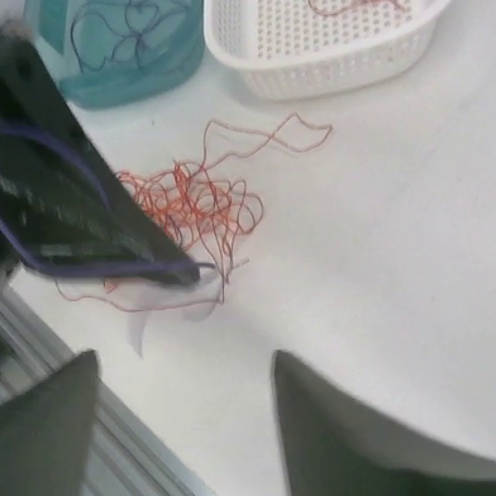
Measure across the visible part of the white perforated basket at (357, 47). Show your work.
Real size ≈ 20.9 cm
Edge pixels: (210, 49), (425, 49)
Size in pixels = 425 - 210 = 215 px
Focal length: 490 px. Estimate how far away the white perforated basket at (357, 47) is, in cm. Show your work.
Depth = focal length * real size / size in pixels = 490 * 20.9 / 215 = 47.6 cm
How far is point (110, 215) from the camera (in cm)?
19.7
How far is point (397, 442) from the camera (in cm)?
7.9
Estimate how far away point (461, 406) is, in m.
0.398
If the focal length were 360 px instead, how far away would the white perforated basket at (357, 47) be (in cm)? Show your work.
Depth = focal length * real size / size in pixels = 360 * 20.9 / 215 = 35.0 cm
